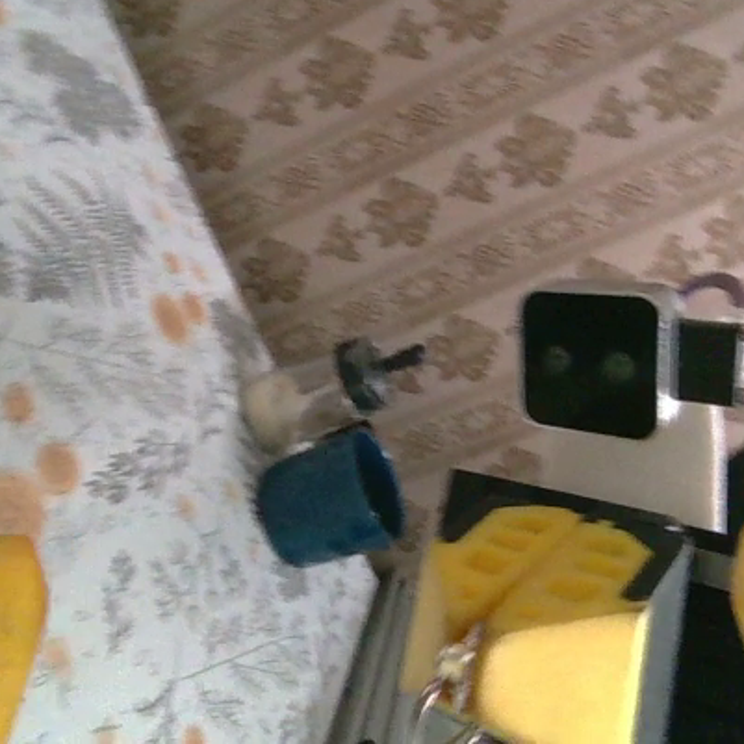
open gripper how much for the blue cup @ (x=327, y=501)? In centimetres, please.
About 11 centimetres.
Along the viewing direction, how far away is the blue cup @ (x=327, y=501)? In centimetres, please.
About 52 centimetres.
